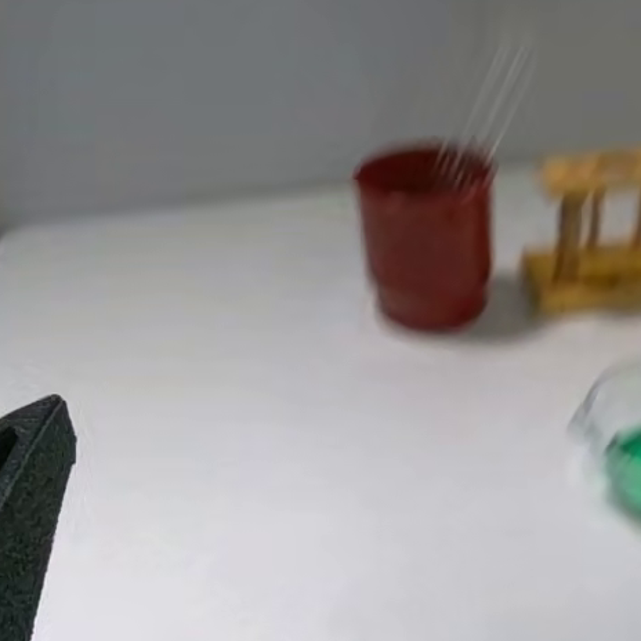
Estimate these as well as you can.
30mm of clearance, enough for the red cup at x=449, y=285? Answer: no
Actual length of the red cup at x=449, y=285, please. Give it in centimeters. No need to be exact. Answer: Probably 11cm.
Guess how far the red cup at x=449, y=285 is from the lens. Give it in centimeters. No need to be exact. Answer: Roughly 51cm from the viewpoint.
